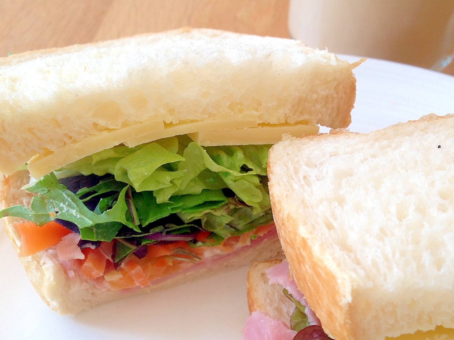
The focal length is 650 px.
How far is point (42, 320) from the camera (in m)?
0.198
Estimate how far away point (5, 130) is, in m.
0.177
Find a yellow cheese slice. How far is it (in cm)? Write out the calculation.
Location: (164, 131)
Edge pixels: (27, 163), (314, 125)
Apparent size = sqrt((314 - 27)^2 + (163 - 125)^2) = 290 px
Real size: about 8.3 cm
Depth = focal length * real size / apparent size = 650 * 8.3 / 290 = 18.6 cm
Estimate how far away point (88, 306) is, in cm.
20.3
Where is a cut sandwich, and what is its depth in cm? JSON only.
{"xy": [147, 155], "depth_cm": 19.0}
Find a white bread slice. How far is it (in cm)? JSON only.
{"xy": [152, 88], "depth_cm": 18.2}
